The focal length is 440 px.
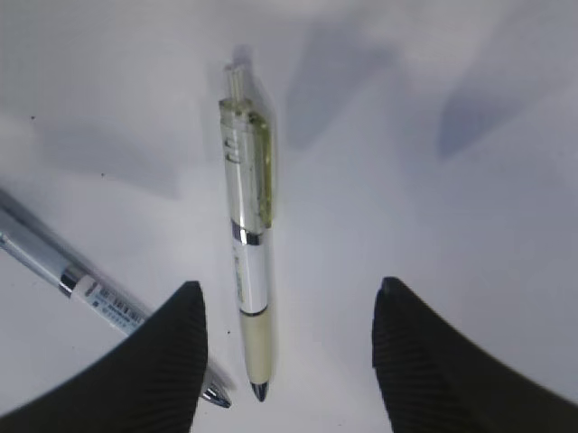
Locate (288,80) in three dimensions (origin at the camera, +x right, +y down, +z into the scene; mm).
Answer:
(-1, -39, 144)

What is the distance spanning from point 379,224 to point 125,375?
0.112m

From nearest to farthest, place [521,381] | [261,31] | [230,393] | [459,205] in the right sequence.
[521,381]
[261,31]
[459,205]
[230,393]

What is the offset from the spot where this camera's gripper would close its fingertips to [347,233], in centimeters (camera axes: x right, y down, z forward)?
(2.3, -1.3, 4.8)

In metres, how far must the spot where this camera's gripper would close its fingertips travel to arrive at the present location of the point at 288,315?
0.073

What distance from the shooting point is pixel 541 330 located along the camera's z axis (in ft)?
0.605

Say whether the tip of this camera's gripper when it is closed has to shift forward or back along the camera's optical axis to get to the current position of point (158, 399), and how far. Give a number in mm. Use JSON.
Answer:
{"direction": "back", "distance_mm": 40}

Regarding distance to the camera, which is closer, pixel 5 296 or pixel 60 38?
pixel 60 38

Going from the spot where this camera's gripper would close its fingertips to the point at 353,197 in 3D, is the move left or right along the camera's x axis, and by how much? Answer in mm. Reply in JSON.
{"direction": "right", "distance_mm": 24}

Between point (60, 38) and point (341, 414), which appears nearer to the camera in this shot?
point (60, 38)

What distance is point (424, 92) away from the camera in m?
0.142

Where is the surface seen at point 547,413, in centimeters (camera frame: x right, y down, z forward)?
(3.6, 3.0, 6.2)

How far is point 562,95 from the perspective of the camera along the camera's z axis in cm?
14.0

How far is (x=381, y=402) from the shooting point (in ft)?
0.694

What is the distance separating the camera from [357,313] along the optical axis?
0.187 metres

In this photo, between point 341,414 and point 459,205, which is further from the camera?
point 341,414

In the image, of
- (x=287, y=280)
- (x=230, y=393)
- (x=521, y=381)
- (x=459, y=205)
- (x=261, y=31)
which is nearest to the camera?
(x=521, y=381)

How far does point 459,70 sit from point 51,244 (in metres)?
0.164

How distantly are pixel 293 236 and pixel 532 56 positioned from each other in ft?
0.324

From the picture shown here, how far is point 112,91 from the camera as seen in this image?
15.0 cm

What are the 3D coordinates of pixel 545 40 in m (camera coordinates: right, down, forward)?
(0.076, -0.047, 0.133)

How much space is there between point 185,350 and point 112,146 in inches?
3.55

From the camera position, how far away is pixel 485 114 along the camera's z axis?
14.4cm

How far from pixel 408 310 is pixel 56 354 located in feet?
0.601

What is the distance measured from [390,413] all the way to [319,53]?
0.103m

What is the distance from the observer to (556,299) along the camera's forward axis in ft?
0.579

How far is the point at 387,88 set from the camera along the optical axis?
0.143 metres
